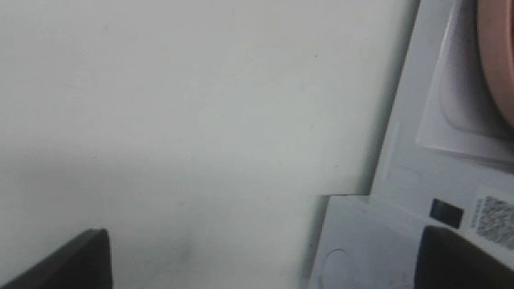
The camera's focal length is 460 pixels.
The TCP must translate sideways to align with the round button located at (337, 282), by 4.9 cm right.
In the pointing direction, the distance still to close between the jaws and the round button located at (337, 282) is 14.3 cm.
